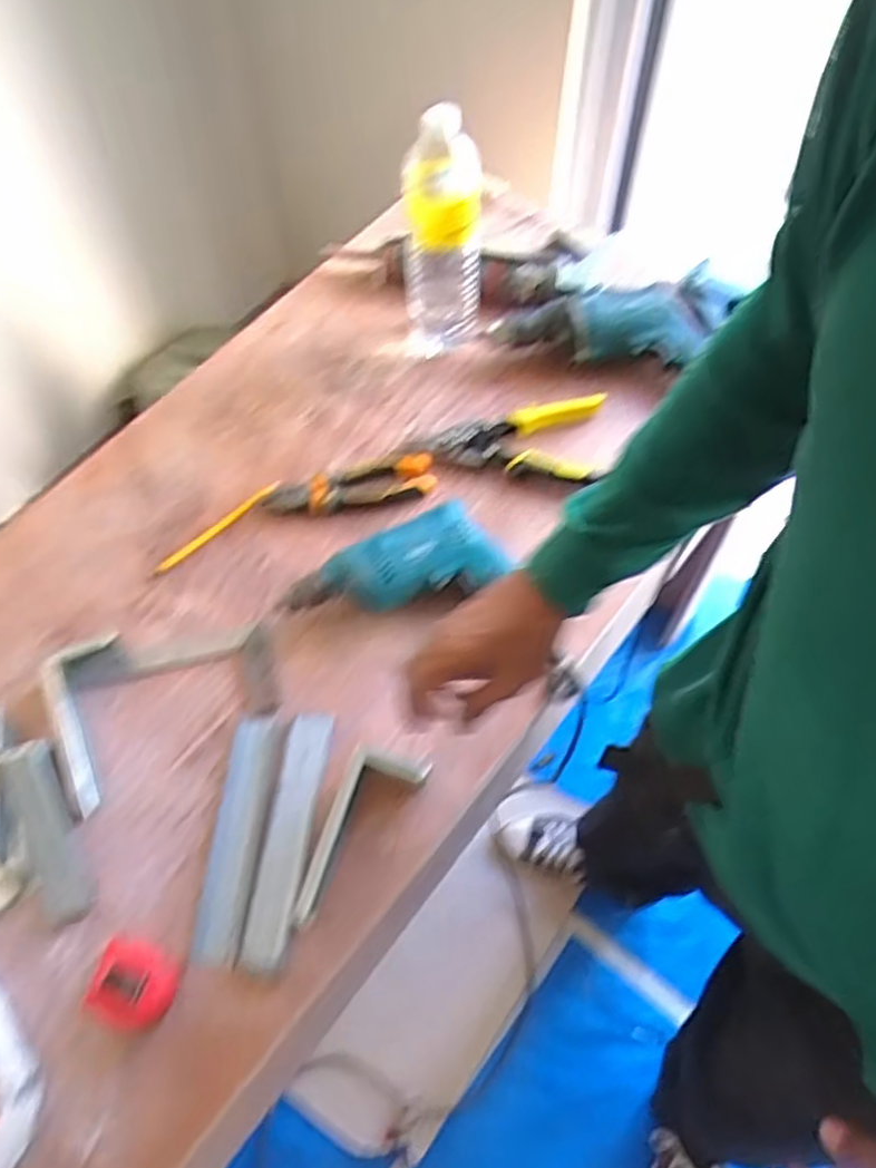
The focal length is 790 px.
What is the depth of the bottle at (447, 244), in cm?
86.5
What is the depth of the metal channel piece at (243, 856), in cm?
73.4
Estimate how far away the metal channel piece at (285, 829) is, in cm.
71.3
